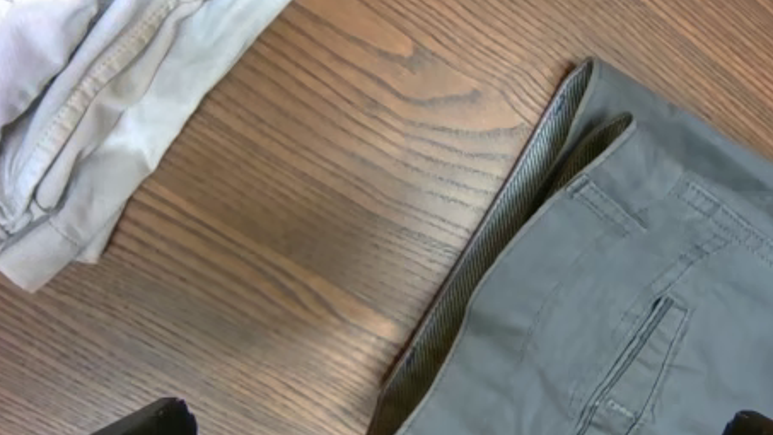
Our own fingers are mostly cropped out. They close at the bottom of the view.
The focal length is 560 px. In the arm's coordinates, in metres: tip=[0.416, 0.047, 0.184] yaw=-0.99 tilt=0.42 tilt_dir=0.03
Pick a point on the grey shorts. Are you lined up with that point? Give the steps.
Grey shorts: at (669, 295)
Spot straight below the gripper: (372, 263)
Offset right in the picture ≈ 0.167 m
Offset up in the picture ≈ -0.021 m
Picture right, in the arm's axes = (cos(yaw), sin(yaw)) = (cos(-0.99), sin(-0.99)) = (0.549, -0.836)
Picture up, in the arm's axes = (-sin(yaw), cos(yaw)) = (0.836, 0.549)
Move = offset right × picture right + offset up × picture up = 0.167 × (0.549, -0.836) + (-0.021) × (0.836, 0.549) = (0.074, -0.151) m
Goal = tip + move = (0.416, 0.047) + (0.074, -0.151) = (0.490, -0.104) m
Distance to move = √(0.074² + (-0.151)²) = 0.168 m
Lined up (within 0.02 m)? 0.168 ≥ 0.02, so no
